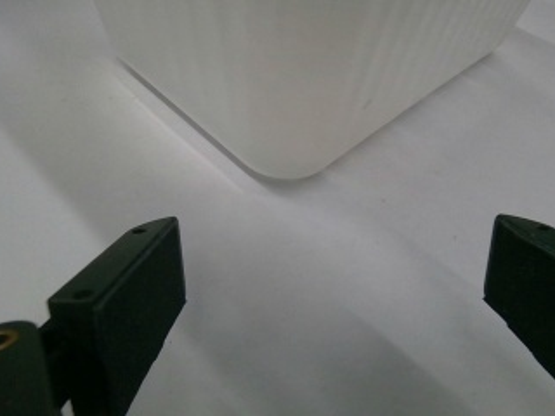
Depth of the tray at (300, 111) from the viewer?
about 117 millimetres
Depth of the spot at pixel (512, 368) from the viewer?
about 120 millimetres
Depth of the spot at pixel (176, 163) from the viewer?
about 157 millimetres
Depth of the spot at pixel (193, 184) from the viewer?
about 151 millimetres
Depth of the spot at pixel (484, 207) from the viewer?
about 163 millimetres
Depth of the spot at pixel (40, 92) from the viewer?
about 173 millimetres
